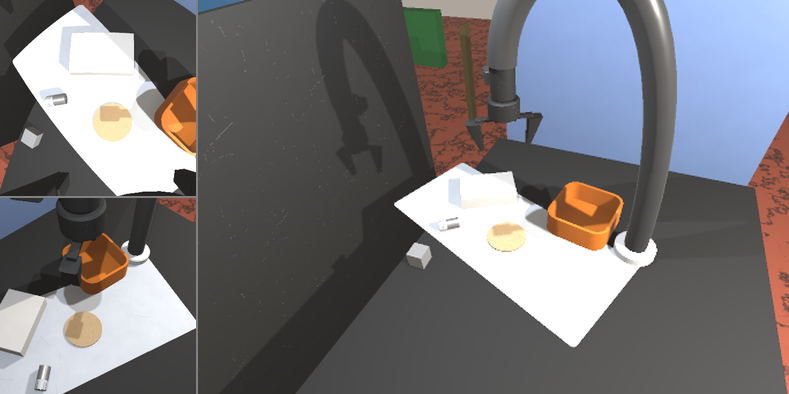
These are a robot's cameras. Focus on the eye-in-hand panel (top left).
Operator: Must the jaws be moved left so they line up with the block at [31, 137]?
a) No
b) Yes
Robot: b) Yes
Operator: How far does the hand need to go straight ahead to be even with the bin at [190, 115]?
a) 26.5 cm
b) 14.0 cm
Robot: a) 26.5 cm
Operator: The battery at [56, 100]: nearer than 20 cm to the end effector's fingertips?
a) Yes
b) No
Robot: b) No
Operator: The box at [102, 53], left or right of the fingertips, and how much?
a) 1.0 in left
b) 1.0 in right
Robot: a) 1.0 in left
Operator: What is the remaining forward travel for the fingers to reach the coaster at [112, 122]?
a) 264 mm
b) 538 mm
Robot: a) 264 mm
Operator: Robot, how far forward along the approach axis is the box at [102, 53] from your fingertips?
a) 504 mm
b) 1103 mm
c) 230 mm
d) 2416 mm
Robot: c) 230 mm
